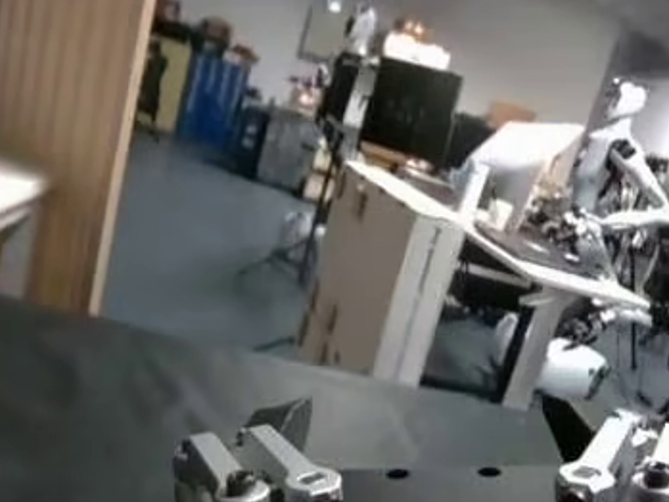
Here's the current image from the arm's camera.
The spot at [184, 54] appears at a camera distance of 6.3 m.
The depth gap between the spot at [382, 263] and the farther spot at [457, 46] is 4.6 m.
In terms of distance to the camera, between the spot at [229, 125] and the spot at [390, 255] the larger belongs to the spot at [229, 125].
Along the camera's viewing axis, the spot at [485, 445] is 0.6 m out.
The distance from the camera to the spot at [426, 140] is 2.4 m.
